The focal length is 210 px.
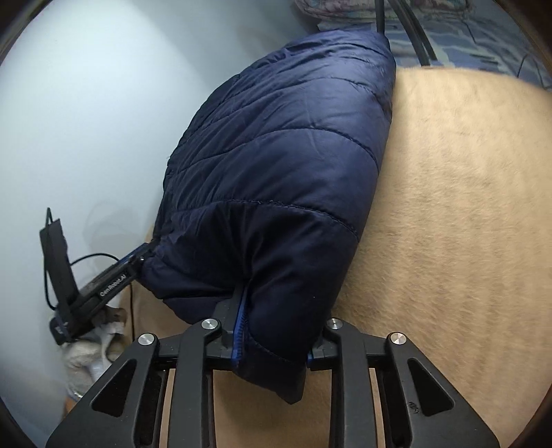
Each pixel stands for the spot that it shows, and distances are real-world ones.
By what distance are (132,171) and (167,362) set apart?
0.40 metres

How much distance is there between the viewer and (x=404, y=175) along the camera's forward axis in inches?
6.18

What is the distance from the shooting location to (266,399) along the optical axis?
0.415ft

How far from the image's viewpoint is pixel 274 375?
8.7 cm

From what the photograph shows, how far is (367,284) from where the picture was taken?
0.14 metres

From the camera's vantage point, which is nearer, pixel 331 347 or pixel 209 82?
pixel 331 347

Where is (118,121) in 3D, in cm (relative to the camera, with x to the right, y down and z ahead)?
(-29.8, -21.0, 29.1)

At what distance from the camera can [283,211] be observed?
0.09 metres

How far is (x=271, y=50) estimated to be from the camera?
0.53m

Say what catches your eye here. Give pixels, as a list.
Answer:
- jacket (283,165)

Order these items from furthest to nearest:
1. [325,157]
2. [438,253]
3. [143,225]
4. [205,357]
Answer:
[143,225] > [438,253] > [325,157] > [205,357]

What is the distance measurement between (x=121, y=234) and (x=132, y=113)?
0.799ft

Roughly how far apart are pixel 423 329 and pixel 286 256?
0.11m

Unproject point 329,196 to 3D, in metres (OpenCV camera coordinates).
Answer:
(0.024, -0.014, 0.086)

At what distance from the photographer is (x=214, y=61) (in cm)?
40.3

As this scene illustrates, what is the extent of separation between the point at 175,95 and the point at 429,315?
542 mm

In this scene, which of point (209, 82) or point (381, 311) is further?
point (209, 82)

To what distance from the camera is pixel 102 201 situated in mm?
302
